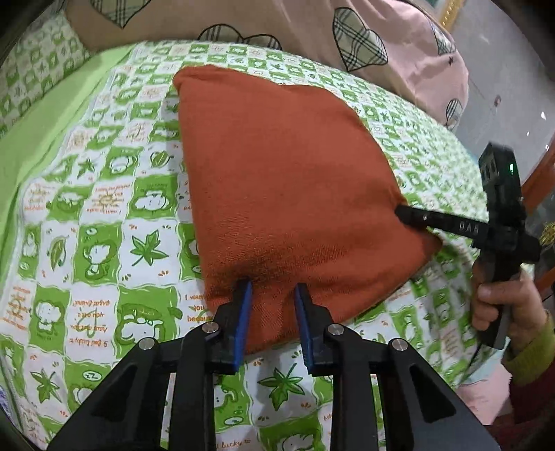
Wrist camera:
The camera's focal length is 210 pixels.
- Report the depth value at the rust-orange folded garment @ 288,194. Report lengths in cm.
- 14.1cm
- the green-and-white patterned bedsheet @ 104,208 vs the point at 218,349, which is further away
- the green-and-white patterned bedsheet @ 104,208
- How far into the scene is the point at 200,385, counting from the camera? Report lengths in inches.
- 2.0in
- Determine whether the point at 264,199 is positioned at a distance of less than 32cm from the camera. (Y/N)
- Y
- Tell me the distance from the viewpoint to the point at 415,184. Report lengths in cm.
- 28.4cm
